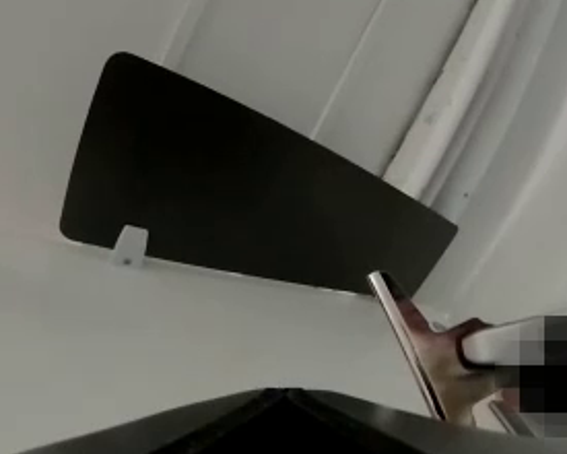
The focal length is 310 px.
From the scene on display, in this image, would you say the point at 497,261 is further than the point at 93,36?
Yes

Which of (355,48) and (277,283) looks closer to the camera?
(277,283)

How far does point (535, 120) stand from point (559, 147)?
14.9 cm

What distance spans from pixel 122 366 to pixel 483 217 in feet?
3.877

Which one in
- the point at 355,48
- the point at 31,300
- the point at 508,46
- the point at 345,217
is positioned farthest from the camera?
the point at 508,46

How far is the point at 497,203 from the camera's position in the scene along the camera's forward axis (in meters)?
1.001

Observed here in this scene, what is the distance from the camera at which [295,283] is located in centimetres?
56.7

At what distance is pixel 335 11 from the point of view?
61.9cm

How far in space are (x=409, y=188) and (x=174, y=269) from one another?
0.640 metres

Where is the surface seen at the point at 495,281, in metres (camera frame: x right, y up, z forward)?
(0.738, -0.183, 0.950)

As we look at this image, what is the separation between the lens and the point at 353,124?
76.9 centimetres

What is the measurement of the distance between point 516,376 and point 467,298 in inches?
39.12

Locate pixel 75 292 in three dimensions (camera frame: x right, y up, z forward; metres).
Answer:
(-0.223, -0.067, 0.292)

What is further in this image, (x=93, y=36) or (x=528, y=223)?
(x=528, y=223)

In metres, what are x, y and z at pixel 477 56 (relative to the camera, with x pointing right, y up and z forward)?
(0.541, 0.484, 0.739)

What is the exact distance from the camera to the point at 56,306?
0.263 m

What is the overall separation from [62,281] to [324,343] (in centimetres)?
37.2

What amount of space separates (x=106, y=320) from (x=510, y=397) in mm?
369

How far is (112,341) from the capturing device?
10.60 inches

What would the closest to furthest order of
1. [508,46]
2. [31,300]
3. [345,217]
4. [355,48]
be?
1. [31,300]
2. [345,217]
3. [355,48]
4. [508,46]

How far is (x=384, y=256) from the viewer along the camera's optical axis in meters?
0.659

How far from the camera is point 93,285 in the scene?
0.316 metres

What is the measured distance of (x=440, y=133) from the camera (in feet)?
2.532
